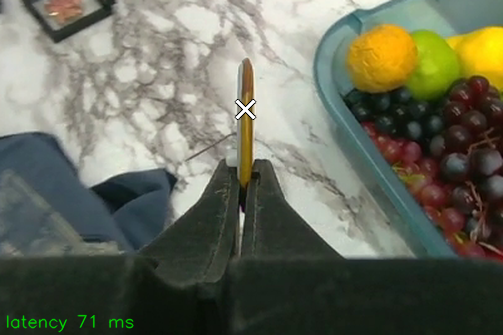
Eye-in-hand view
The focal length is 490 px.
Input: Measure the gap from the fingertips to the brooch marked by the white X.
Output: I'd put it at 0.9 inches.
